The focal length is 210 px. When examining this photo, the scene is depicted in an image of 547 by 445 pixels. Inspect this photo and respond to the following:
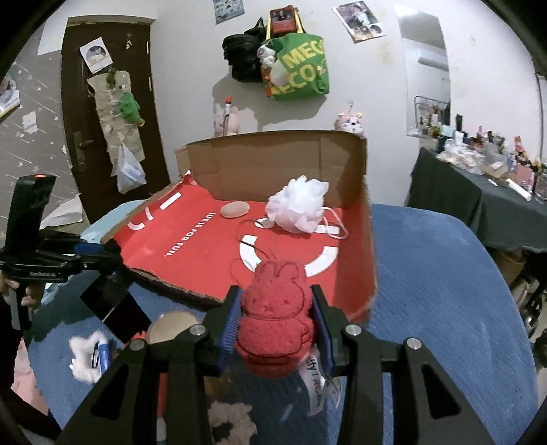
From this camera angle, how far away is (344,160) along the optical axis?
1.040ft

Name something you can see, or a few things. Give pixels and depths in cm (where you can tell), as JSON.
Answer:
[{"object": "blue mat", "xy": [444, 291], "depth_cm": 18.6}, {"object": "cluttered dark table", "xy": [479, 191]}, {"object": "red plush rabbit", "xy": [275, 314], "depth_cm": 9.4}, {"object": "white mesh pouf", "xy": [295, 205]}]

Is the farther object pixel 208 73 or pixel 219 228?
pixel 208 73

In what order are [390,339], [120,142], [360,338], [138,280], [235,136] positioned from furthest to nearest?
[120,142], [235,136], [138,280], [390,339], [360,338]

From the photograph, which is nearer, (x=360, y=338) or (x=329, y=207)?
(x=360, y=338)

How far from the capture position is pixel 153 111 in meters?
1.222

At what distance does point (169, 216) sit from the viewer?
357mm

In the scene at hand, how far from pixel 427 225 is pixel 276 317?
352 mm

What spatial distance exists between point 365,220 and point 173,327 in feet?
0.685

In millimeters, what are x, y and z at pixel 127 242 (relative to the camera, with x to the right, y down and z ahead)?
(-243, 9, 286)

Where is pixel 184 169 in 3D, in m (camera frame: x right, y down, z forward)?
(-0.193, -0.146, 0.405)

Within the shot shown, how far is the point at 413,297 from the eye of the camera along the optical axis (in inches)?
7.56

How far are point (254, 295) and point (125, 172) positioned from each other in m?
1.373

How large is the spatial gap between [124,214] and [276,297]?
0.599 metres

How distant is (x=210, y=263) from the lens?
0.890ft

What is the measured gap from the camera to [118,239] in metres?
0.266

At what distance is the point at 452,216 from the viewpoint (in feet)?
1.049

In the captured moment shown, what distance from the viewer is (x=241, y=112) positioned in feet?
3.714
